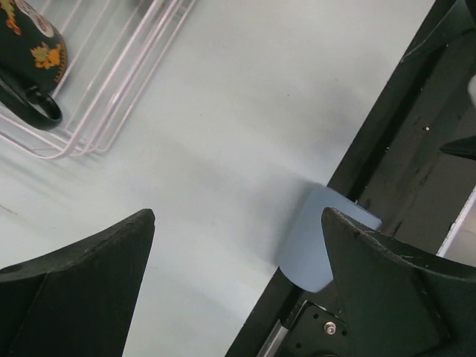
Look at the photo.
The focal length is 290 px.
Across the image, toward the dark mug at (33, 53), which way does the dish rack at (117, 40) need to go? Left or right?
1: right
2: left
2
Moving the gripper 30 cm ahead, are its fingertips carried past the dark mug at (33, 53)?
1: No
2: Yes
2
